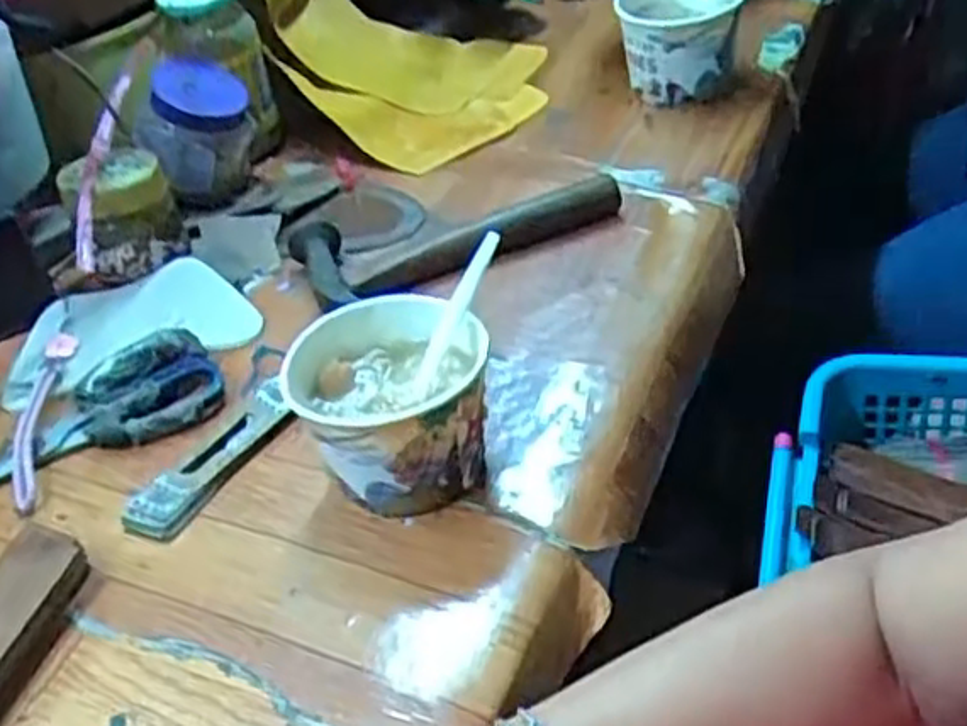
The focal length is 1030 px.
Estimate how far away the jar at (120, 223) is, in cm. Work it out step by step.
Edges: (83, 157), (137, 278)
Physical size ≈ 9.1 cm
Size in pixels = √((137 − 83)² + (278 − 157)²) = 133 px
Depth = focal length × physical size ÷ size in pixels = 1030 × 9.1 ÷ 133 = 70.5 cm
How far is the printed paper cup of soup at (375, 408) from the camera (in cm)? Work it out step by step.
Edges: (385, 295), (385, 516)
Physical size ≈ 11.2 cm
Size in pixels = 516 − 295 = 221 px
Depth = focal length × physical size ÷ size in pixels = 1030 × 11.2 ÷ 221 = 52.2 cm
